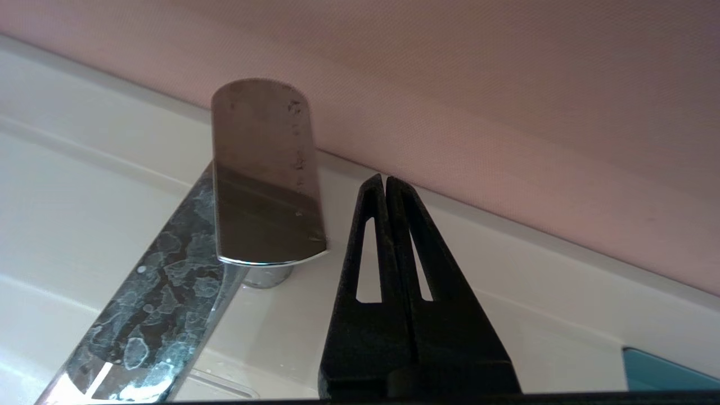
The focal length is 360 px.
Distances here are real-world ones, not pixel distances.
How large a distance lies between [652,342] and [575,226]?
4.99 inches

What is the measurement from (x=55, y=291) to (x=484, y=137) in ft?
0.918

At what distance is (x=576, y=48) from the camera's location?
0.506 ft

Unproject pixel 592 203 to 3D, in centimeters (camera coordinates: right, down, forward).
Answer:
(13.2, 0.0, 20.8)

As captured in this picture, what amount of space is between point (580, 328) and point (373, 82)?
24.5cm

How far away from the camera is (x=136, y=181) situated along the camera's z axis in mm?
283

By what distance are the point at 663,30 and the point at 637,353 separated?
0.246 m

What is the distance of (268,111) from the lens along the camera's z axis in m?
0.143

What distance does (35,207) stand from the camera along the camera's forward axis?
25.8 centimetres

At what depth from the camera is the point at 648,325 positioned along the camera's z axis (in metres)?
0.253

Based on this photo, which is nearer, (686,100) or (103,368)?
(103,368)

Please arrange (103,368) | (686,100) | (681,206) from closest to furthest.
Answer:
(103,368) → (686,100) → (681,206)

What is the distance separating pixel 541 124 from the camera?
0.182 m

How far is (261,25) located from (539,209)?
191 mm

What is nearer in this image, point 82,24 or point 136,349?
point 136,349

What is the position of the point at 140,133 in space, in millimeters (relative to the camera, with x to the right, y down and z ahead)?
(-159, -51, 259)

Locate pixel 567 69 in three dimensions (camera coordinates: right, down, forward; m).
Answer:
(0.091, -0.060, 0.160)

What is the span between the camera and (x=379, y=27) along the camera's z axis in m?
0.170

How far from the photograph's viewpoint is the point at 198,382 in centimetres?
22.8

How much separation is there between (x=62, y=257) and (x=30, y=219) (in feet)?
0.138

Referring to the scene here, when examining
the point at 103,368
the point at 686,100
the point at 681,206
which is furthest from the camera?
the point at 681,206

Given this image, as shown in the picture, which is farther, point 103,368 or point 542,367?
point 542,367

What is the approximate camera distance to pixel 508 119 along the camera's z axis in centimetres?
18.5
